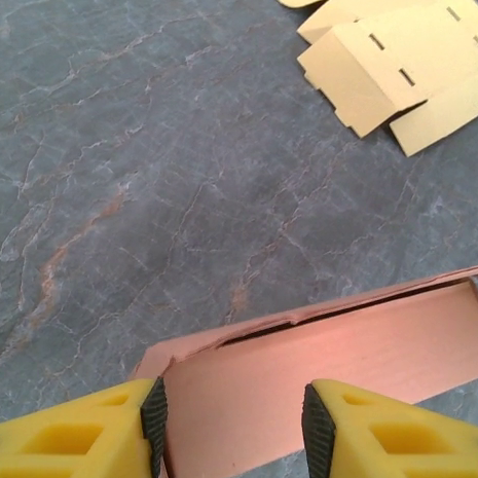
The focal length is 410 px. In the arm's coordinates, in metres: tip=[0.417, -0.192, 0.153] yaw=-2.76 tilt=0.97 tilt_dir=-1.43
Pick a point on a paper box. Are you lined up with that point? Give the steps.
Paper box: at (409, 341)
Spot straight below the gripper: (191, 415)
Gap right in the image ~ 0.090 m
Gap up in the image ~ 0.030 m
Image right, in the arm's axes = (cos(yaw), sin(yaw)) = (cos(-2.76), sin(-2.76)) = (-0.928, -0.372)
Image up, in the arm's axes = (-sin(yaw), cos(yaw)) = (0.372, -0.928)
Move = gap right * image right + gap up * image up = 0.090 * (-0.928, -0.372) + 0.030 * (0.372, -0.928) = (-0.072, -0.061) m
Goal = tip + move = (0.417, -0.192) + (-0.072, -0.061) = (0.345, -0.253) m
Length of the move = sqrt((-0.072)**2 + (-0.061)**2) = 0.094 m
Lined up (within 0.02 m)? 0.094 >= 0.02, so no
